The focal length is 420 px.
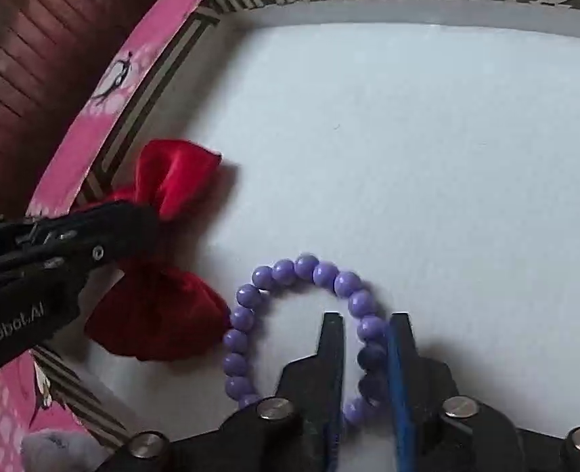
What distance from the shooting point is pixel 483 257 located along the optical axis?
12.6 cm

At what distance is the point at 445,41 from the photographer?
0.165 m

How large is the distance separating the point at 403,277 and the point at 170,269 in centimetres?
9.6

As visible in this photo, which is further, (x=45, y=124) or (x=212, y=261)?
(x=45, y=124)

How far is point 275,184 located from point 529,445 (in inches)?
5.56

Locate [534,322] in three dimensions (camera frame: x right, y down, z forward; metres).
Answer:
(0.074, 0.027, 0.110)

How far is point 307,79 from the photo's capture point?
0.196 meters

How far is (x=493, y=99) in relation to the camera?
144mm

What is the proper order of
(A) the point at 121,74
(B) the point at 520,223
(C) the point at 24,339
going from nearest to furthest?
(C) the point at 24,339 < (B) the point at 520,223 < (A) the point at 121,74

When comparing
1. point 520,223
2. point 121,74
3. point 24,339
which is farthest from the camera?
point 121,74

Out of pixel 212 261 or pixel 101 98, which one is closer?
pixel 212 261

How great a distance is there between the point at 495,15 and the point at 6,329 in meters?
0.216

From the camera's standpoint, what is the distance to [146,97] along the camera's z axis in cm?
21.5

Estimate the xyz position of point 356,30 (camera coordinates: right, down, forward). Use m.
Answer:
(0.031, -0.105, 0.194)

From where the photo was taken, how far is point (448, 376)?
3.51 inches

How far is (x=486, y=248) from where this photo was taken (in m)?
0.126

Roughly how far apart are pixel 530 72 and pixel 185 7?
0.257m

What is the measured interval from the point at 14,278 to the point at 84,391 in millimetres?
87

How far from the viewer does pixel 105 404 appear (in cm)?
16.6

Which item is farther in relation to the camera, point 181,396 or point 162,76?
point 162,76

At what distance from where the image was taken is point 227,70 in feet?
0.761

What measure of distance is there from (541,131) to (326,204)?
88 mm

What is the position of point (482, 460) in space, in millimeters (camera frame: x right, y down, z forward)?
(32, 40, 60)
